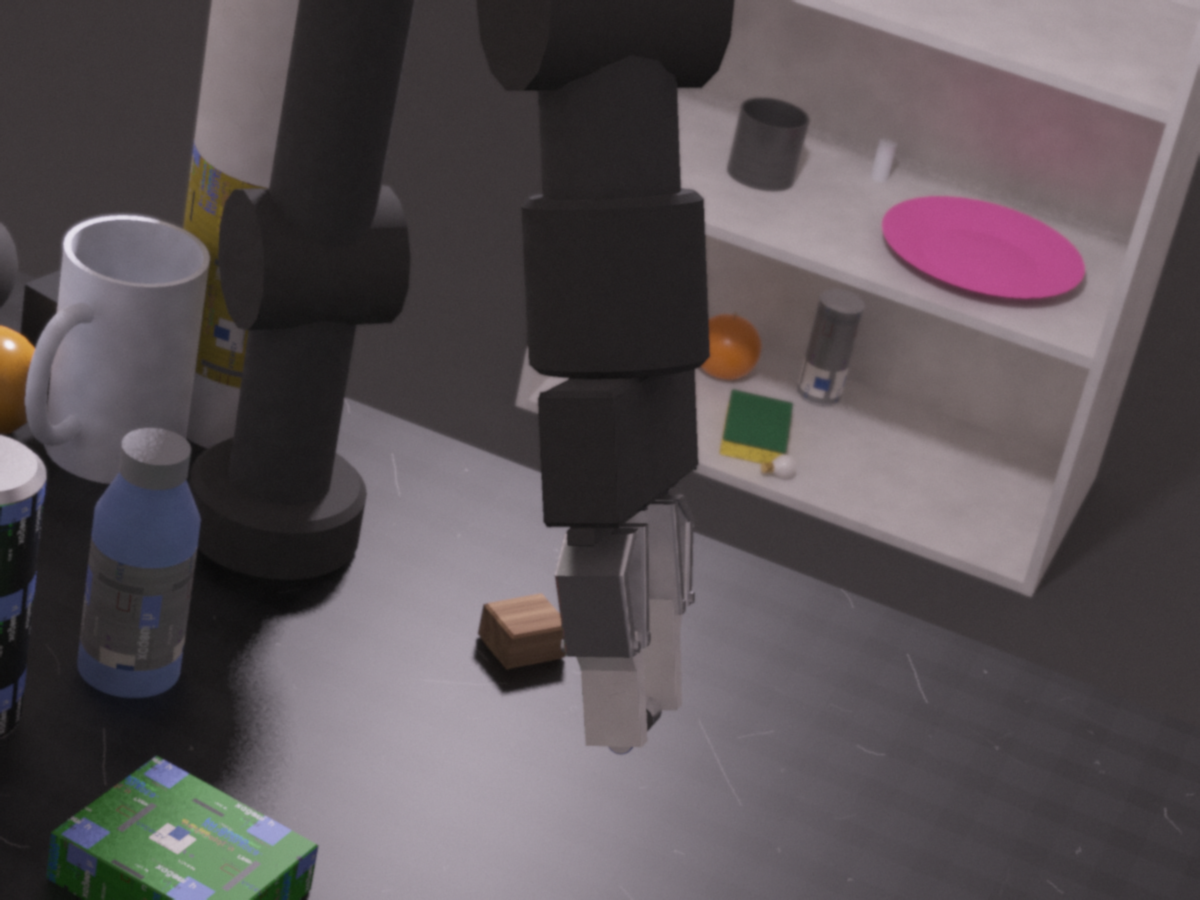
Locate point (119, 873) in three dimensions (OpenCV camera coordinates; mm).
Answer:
(-194, 171, 1201)

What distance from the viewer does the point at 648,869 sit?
130.4 cm

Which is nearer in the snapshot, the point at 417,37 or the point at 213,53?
the point at 213,53

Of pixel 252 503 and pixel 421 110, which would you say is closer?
pixel 252 503

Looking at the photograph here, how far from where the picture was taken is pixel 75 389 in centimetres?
146.2

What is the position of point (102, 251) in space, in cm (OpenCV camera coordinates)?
(-24.9, -9.9, 148.4)

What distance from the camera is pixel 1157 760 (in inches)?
56.93

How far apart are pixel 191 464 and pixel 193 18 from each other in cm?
271.0

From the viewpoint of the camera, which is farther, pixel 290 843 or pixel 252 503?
pixel 252 503

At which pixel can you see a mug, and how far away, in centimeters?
(118, 341), 144.0 centimeters

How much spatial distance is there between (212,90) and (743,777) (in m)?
0.419

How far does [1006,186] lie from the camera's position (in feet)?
11.096

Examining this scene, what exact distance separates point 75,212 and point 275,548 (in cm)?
224.6

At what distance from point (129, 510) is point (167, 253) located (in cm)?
23.1

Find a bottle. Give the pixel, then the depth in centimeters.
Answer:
(140, 569), 130.3 centimeters

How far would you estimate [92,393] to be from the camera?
57.39 inches

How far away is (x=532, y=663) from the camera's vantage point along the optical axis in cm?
141.6

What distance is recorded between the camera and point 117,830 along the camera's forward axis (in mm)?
1221

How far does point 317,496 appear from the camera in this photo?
143.9 centimetres
